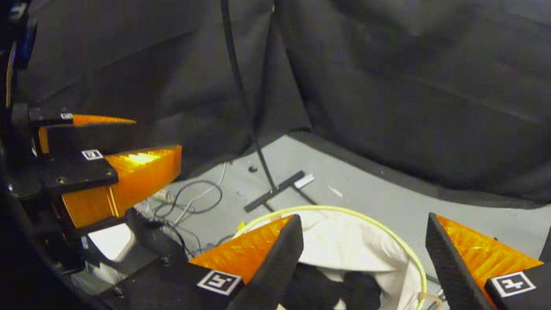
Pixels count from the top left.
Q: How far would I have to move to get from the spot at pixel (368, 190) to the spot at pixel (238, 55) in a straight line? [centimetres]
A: 81.9
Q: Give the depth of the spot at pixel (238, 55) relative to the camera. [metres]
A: 0.896
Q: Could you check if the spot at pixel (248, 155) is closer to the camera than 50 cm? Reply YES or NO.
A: NO
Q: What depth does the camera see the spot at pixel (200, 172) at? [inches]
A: 48.7
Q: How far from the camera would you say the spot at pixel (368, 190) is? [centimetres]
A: 103.2
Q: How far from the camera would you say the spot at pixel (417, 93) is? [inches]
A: 29.2
